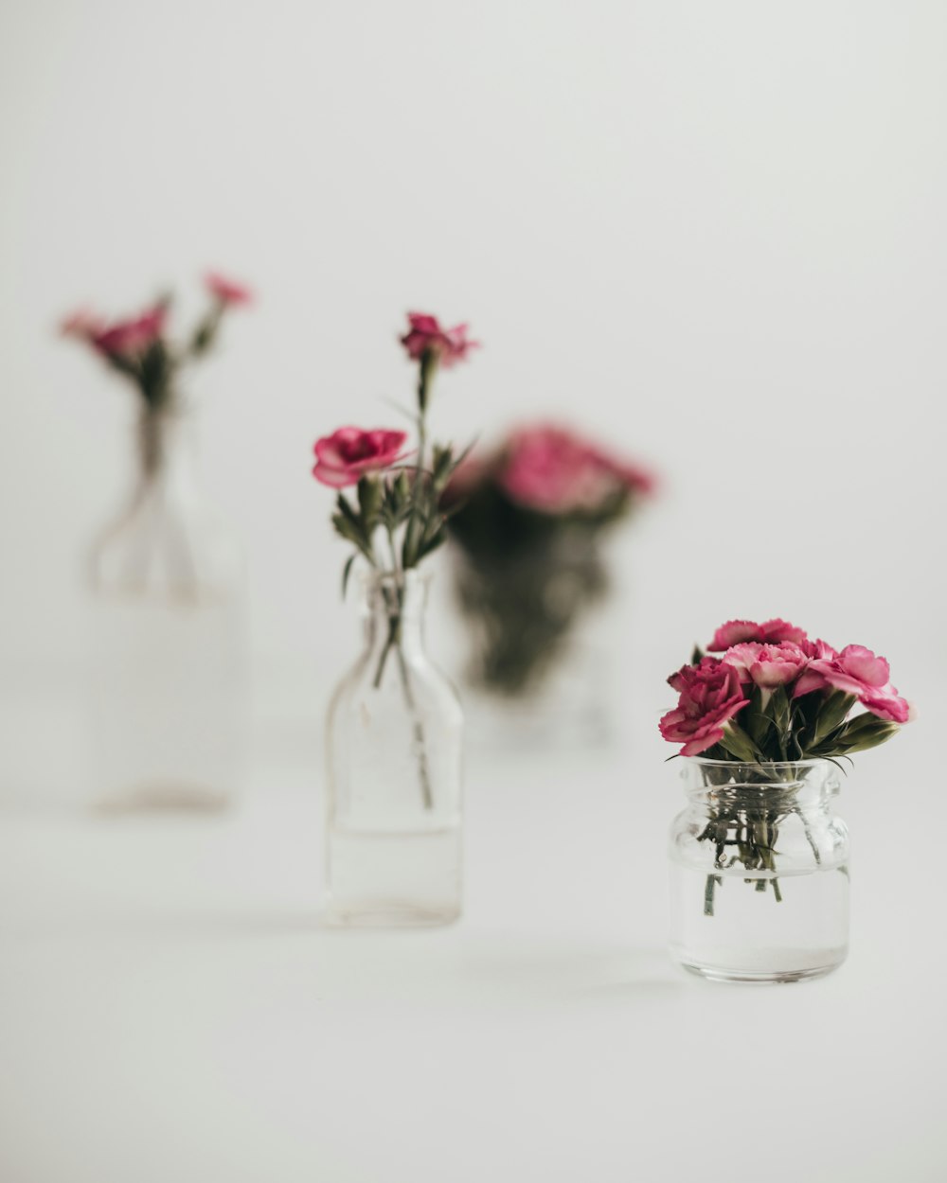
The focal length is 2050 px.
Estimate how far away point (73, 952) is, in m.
0.872
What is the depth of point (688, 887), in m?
0.802
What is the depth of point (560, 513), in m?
1.304
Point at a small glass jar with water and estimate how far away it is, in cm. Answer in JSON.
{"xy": [760, 871], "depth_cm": 78.7}
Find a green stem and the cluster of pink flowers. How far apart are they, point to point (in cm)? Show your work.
Green stem: pixel (407, 690), depth ≈ 88.2 cm
Cluster of pink flowers: pixel (771, 673), depth ≈ 77.1 cm
Difference across the image ≈ 14.1 cm
Depth difference = 88.2 - 77.1 = 11.1 cm
Distance = √(difference across the image² + depth difference²) = √(14.1² + 11.1²) = 17.9 cm
